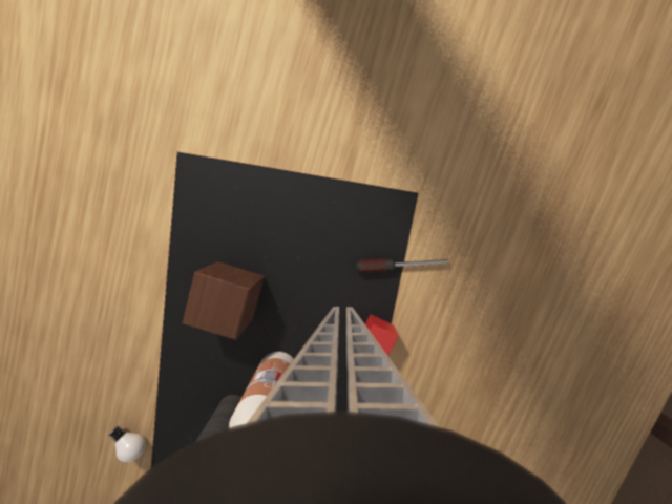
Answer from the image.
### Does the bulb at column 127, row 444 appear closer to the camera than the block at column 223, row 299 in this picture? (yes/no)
no

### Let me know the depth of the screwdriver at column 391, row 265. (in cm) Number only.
31

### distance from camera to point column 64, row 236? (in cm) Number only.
33

